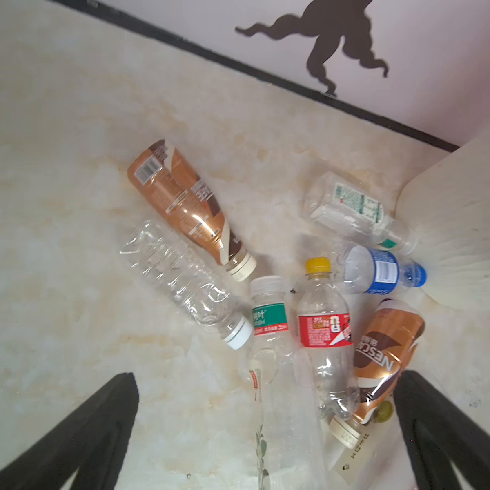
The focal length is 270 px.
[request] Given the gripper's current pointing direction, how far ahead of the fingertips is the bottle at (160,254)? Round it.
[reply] 21 cm
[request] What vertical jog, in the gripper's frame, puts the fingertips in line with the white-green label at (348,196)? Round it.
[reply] down: 3 cm
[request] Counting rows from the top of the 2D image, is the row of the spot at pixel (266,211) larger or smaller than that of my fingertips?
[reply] smaller
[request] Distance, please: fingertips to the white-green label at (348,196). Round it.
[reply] 29 cm
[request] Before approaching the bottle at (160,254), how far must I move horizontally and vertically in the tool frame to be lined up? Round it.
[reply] left: 12 cm; down: 7 cm
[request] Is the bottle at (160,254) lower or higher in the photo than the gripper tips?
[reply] higher
